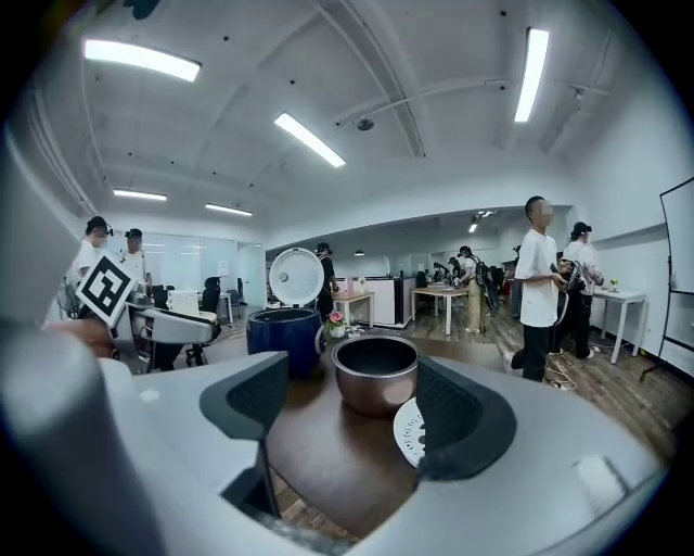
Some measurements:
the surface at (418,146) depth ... 7.8 feet
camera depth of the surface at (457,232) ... 15.1 feet
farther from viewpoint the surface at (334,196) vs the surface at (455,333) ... The surface at (334,196)
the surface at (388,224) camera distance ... 10.5 feet
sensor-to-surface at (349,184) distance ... 11.5 feet
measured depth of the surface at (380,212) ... 10.4 feet
